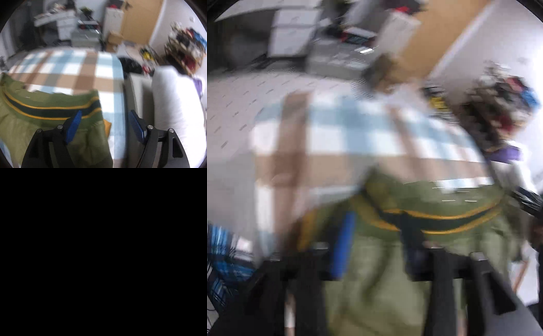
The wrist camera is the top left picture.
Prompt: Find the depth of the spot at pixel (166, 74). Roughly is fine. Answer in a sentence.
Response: The spot at pixel (166, 74) is at a depth of 0.12 metres.

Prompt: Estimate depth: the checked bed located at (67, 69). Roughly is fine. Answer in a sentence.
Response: In camera coordinates, the checked bed located at (67, 69) has a depth of 0.26 metres.

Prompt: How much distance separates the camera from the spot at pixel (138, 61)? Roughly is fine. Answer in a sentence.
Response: Along the camera's viewing axis, the spot at pixel (138, 61) is 1.10 metres out.

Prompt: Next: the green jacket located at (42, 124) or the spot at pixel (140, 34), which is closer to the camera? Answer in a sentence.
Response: Looking at the green jacket located at (42, 124) and the spot at pixel (140, 34), what sits nearer the lens is the green jacket located at (42, 124).

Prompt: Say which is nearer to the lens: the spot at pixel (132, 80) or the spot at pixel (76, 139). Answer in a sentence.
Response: Comparing the spot at pixel (132, 80) with the spot at pixel (76, 139), the nearer to the camera is the spot at pixel (76, 139).

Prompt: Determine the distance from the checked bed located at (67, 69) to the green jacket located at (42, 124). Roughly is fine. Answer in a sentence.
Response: The Euclidean distance from the checked bed located at (67, 69) to the green jacket located at (42, 124) measures 0.19 metres.

